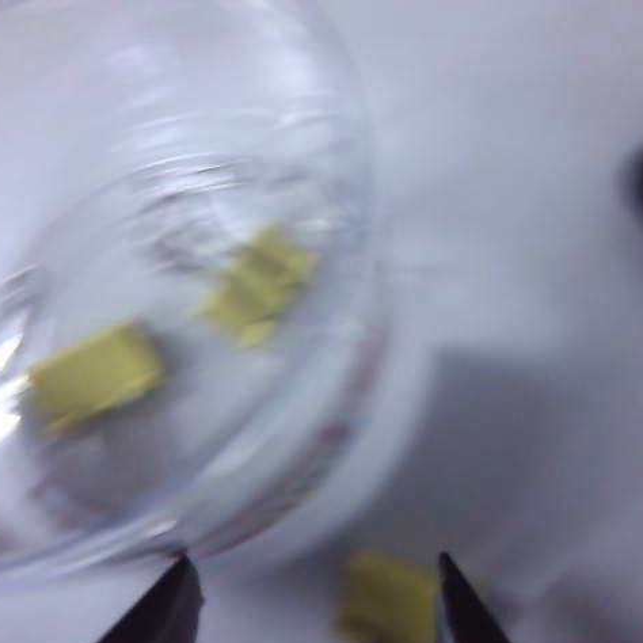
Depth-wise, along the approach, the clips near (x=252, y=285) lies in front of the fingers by 2.5 in.
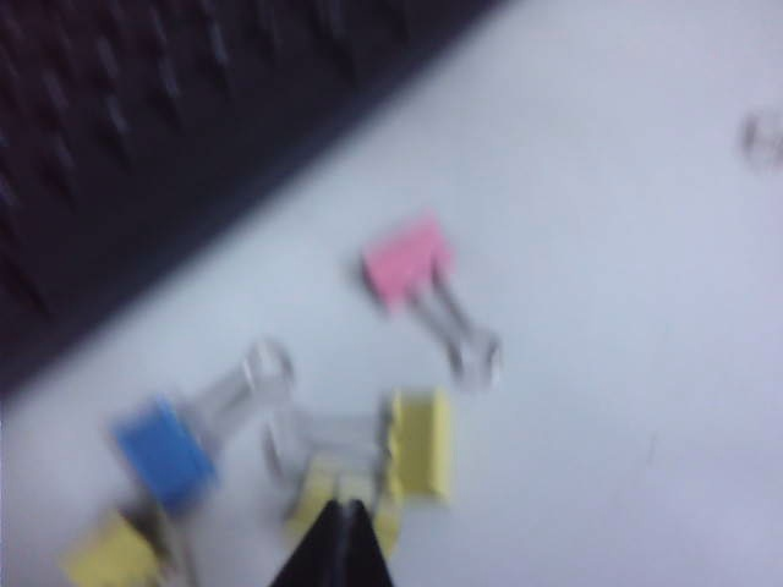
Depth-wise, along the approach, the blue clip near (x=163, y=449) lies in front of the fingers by 1.7 in.
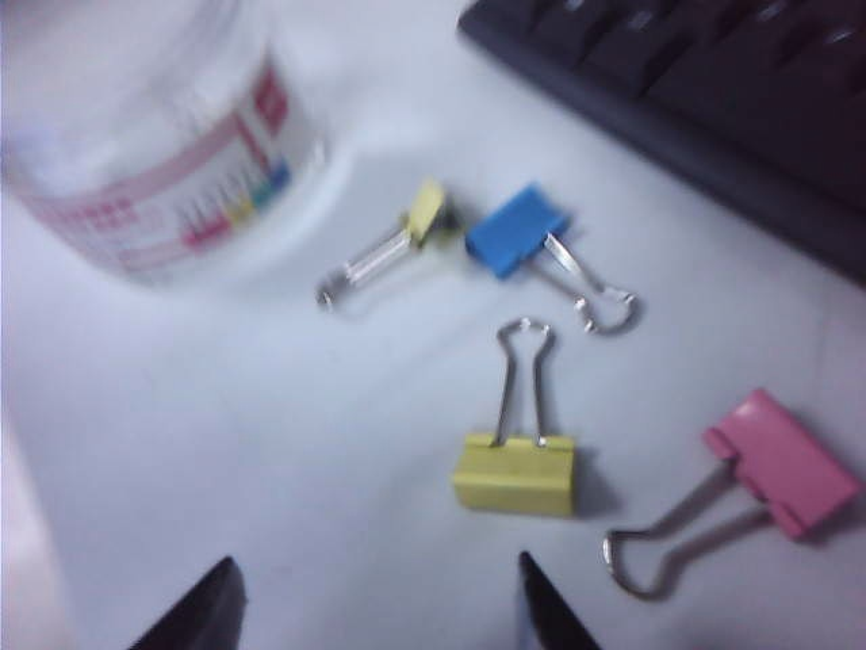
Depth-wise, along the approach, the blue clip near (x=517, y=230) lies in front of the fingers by 3.8 in.
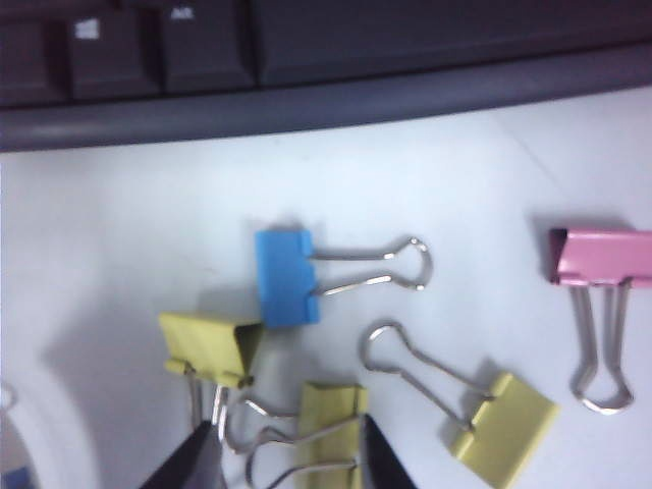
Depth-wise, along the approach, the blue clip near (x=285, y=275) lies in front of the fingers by 1.5 in.
